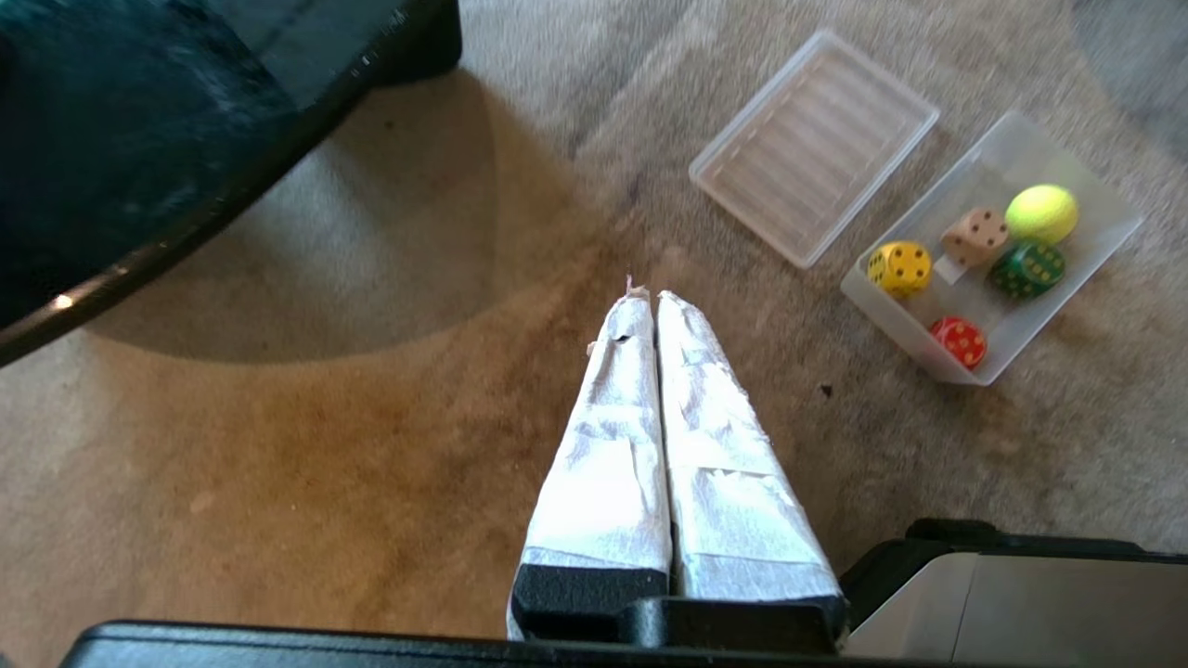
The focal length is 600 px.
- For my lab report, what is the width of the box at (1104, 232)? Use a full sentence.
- The width of the box at (1104, 232) is 19.0cm.
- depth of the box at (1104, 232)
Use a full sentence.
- Along the camera's viewing axis, the box at (1104, 232) is 65.4cm out.
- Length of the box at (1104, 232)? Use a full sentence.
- Based on the photo, the length of the box at (1104, 232) is estimated at 27.8cm.
